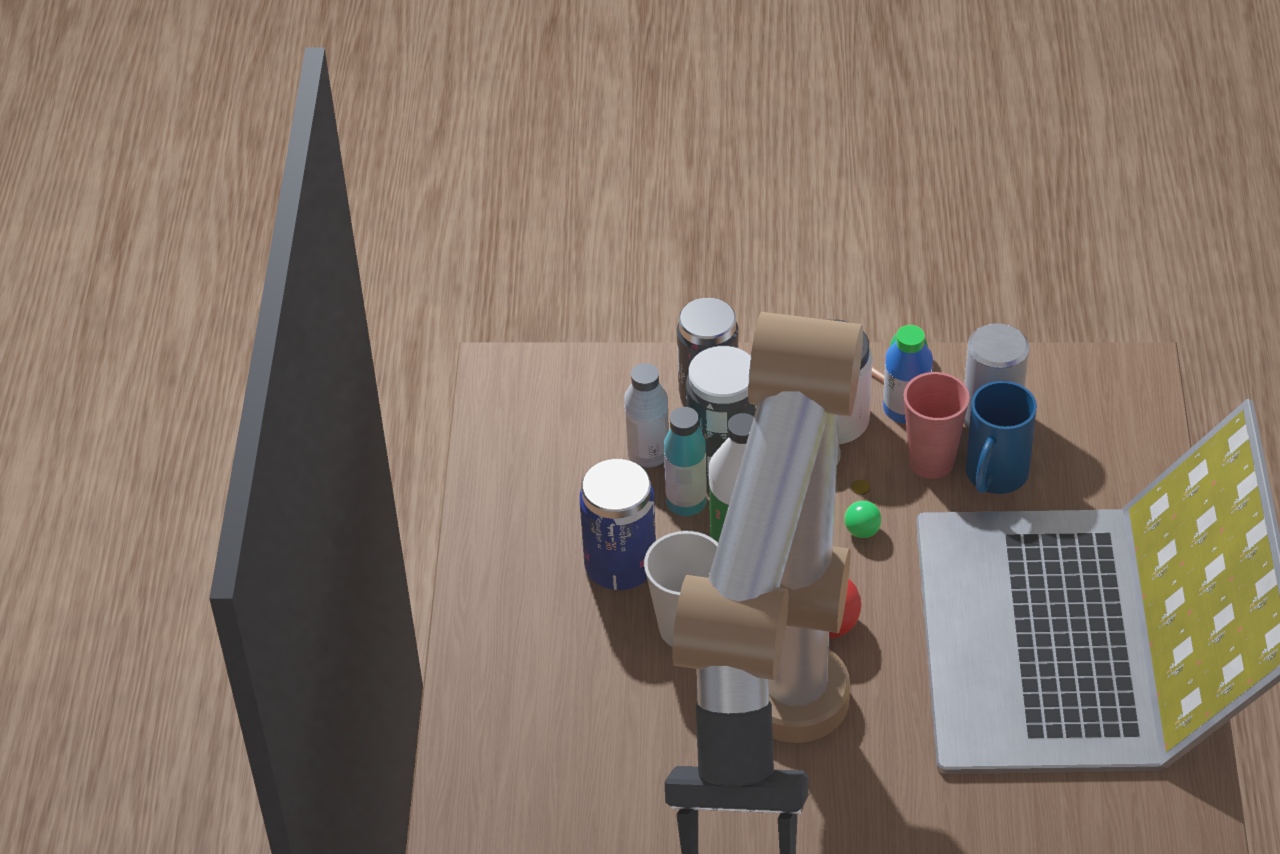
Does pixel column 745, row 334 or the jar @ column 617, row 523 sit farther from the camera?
pixel column 745, row 334

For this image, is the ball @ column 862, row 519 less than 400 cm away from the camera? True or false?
true

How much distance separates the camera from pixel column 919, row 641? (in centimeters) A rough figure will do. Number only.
278

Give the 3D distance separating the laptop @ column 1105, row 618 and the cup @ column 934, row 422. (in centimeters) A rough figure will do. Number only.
27

